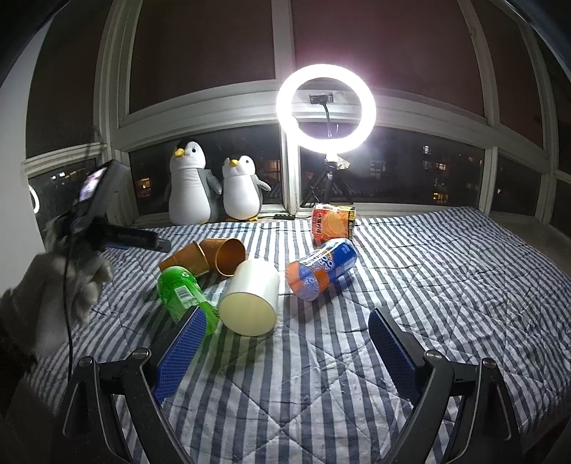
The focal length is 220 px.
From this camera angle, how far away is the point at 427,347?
227 mm

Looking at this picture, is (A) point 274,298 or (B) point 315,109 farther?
(B) point 315,109

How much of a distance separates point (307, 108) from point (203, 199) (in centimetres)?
43.4

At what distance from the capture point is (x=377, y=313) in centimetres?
10.6

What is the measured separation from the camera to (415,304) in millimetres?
302

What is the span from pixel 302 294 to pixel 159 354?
27.5 cm

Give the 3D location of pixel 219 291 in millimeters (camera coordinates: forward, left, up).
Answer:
(366, 117, -77)

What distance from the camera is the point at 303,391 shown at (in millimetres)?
201

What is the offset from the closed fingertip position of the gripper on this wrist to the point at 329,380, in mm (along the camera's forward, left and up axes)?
(81, -46, -112)

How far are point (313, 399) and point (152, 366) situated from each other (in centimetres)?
18.8

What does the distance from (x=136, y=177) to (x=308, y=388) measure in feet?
3.194

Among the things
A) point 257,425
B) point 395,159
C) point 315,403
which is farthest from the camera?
point 395,159

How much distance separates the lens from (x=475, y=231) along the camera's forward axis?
480 millimetres

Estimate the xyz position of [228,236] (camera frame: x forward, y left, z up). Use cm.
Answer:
(57.7, 15.5, 2.9)

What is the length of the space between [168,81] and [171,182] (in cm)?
40.2

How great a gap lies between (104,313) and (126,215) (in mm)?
651

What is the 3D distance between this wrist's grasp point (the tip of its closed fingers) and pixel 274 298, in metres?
0.156

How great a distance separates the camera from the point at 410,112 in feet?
1.845

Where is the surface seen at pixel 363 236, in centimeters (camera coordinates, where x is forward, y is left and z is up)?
(53.8, -19.6, 2.7)

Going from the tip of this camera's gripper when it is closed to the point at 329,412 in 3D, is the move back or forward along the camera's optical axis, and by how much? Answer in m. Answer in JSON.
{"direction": "forward", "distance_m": 0.045}

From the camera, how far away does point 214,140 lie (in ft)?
2.245

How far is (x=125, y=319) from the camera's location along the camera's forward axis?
0.290 meters

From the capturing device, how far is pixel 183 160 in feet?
1.948

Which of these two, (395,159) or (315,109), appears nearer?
(315,109)

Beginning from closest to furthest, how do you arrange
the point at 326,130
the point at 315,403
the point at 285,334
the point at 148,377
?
the point at 148,377 < the point at 315,403 < the point at 285,334 < the point at 326,130

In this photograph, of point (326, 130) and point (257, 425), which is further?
point (326, 130)

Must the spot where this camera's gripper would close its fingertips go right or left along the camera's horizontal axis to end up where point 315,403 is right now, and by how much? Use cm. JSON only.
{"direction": "right", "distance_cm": 2.9}
